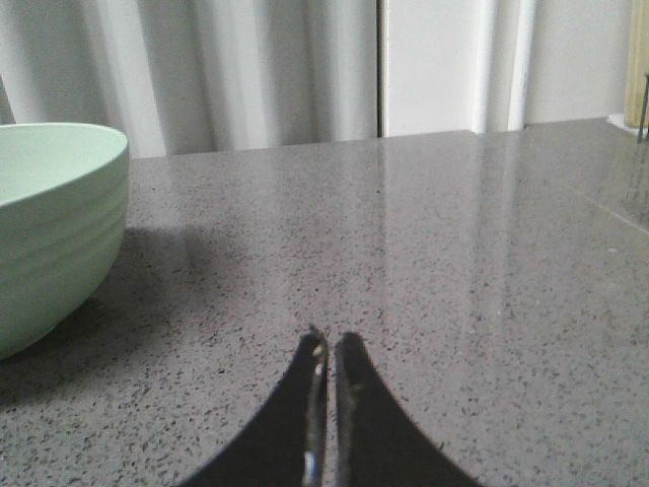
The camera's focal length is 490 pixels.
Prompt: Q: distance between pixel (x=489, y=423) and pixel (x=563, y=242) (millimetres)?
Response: 190 millimetres or so.

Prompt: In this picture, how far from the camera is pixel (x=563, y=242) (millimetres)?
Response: About 354 millimetres from the camera.

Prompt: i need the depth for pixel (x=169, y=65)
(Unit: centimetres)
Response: The camera is 59.8 centimetres from pixel (x=169, y=65).

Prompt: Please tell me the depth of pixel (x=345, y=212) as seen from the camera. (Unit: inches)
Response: The depth is 16.9 inches.

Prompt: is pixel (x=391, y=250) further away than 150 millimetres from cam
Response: yes

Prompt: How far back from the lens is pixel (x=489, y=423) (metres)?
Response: About 0.209 metres from the camera.

